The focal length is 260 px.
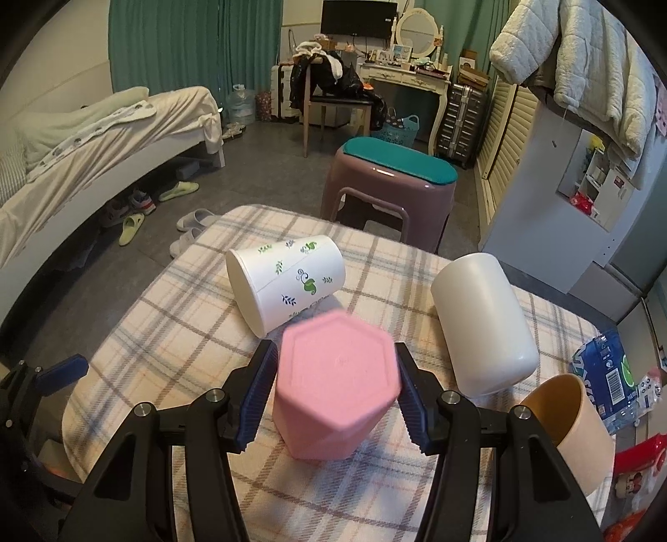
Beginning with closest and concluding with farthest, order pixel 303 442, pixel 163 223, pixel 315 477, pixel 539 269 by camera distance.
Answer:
pixel 303 442 < pixel 315 477 < pixel 539 269 < pixel 163 223

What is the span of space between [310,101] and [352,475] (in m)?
1.774

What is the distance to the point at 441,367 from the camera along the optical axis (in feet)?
0.639

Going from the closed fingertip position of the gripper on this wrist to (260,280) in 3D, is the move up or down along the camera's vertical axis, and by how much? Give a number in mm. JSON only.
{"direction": "up", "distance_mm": 36}

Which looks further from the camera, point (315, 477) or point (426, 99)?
point (426, 99)

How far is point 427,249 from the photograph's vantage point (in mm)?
640

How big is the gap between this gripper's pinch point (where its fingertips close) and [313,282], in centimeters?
7.2

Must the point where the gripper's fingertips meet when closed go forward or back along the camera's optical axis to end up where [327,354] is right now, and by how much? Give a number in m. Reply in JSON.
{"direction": "back", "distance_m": 0.030}

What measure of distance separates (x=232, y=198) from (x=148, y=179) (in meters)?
0.753

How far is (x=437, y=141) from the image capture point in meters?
1.806

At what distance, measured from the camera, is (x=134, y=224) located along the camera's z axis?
3.444 ft

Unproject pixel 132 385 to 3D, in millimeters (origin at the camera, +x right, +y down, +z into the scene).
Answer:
(-172, 90, 157)

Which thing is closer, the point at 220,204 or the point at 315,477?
the point at 315,477

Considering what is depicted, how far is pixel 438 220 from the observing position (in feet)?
1.931

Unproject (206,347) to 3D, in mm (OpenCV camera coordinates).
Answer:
(-107, 56, 193)

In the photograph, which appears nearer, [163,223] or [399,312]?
[399,312]

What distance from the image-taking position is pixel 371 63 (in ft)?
5.030

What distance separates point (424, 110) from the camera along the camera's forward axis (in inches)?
70.34

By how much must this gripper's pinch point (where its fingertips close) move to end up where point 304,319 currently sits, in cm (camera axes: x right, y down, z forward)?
(-2.6, -0.3, 8.9)

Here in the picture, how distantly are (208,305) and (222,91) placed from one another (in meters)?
3.790

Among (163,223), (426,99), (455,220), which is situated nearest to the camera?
(163,223)

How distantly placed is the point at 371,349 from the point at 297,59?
71.70 inches

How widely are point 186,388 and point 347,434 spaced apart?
148 millimetres

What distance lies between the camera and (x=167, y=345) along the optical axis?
7.38 inches

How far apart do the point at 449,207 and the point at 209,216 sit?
39.72 inches

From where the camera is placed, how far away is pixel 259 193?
1.310 metres

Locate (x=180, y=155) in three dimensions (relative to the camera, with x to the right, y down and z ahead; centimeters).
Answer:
(-112.9, -91.8, 148.6)
